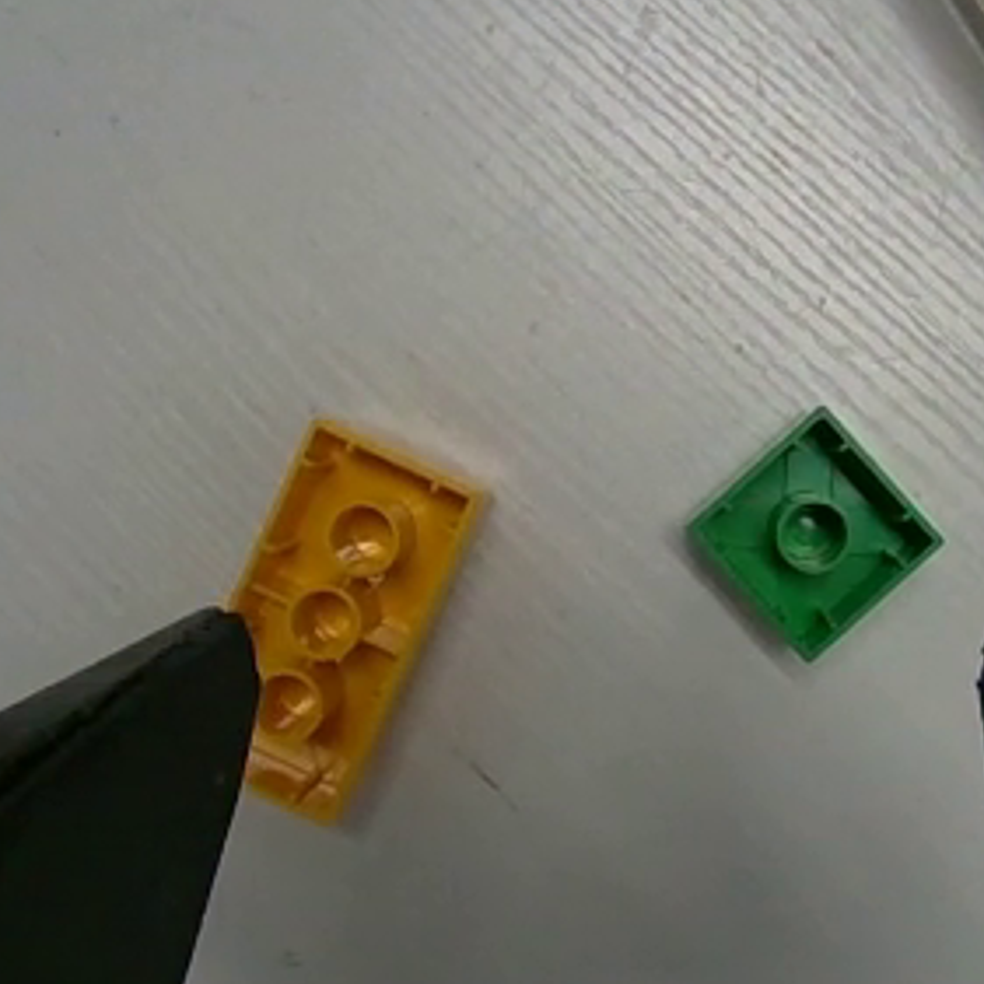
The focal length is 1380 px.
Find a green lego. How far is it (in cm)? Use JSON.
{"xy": [807, 530], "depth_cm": 24.2}
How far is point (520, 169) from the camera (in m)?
0.25
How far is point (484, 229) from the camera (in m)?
0.25
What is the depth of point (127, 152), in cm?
25.3
